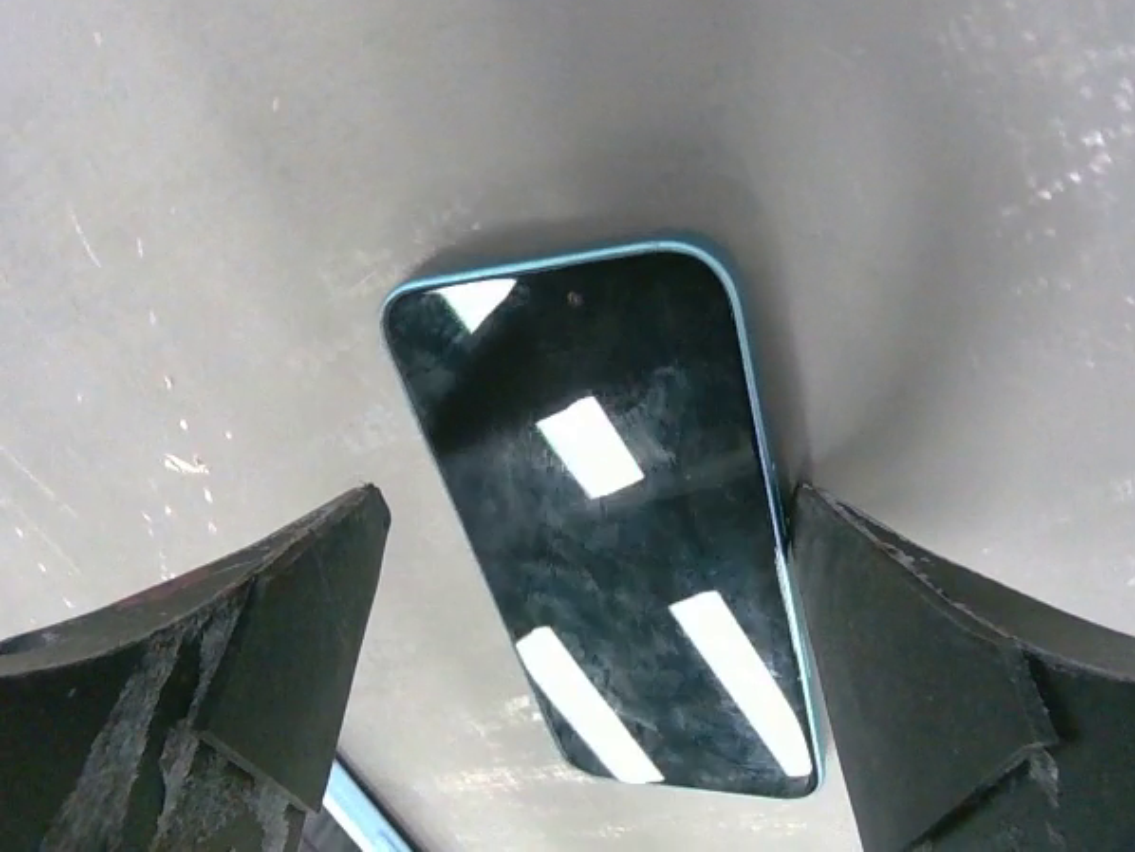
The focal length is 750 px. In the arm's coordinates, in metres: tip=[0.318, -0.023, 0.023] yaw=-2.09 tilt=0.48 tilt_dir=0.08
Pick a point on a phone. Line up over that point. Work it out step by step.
Phone: pixel (579, 386)
Spot straight below the gripper: (590, 500)
Error right in the image: about -0.001 m
Error up in the image: about 0.026 m
Image right, in the arm's axes = (cos(yaw), sin(yaw)) = (cos(-2.09), sin(-2.09)) = (-0.496, -0.868)
Image up, in the arm's axes = (-sin(yaw), cos(yaw)) = (0.868, -0.496)
Move = error right * image right + error up * image up = -0.001 * (-0.496, -0.868) + 0.026 * (0.868, -0.496) = (0.023, -0.012) m
Goal = tip + move = (0.318, -0.023) + (0.023, -0.012) = (0.341, -0.035) m
Distance to move = sqrt(0.023^2 + (-0.012)^2) = 0.026 m
Lined up already (within 0.02 m)? 0.026 >= 0.02, so no
